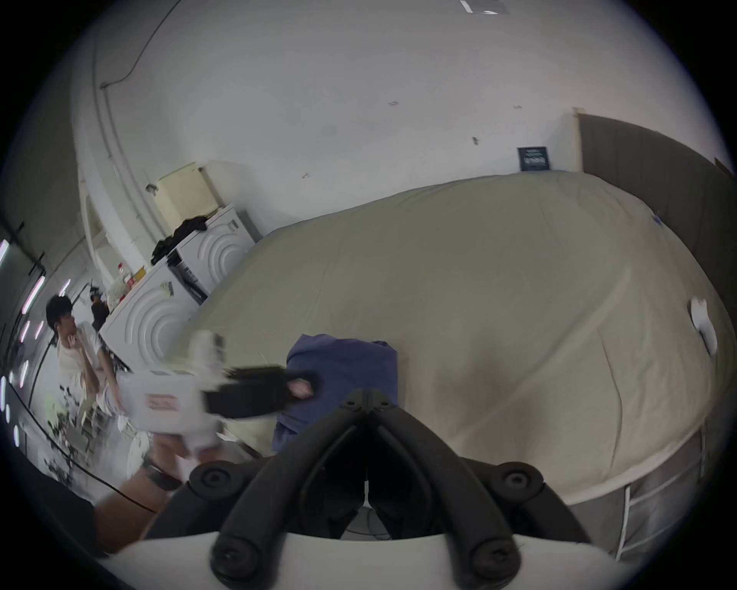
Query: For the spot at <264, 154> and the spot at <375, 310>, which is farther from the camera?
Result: spot at <264, 154>
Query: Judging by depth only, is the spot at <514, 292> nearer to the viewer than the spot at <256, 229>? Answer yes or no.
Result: Yes.
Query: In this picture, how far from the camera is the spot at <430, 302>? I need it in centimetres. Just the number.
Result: 41.3
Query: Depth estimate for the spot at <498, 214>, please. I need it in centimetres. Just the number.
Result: 55.5
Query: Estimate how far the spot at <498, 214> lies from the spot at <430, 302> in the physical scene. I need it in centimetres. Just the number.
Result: 39.8
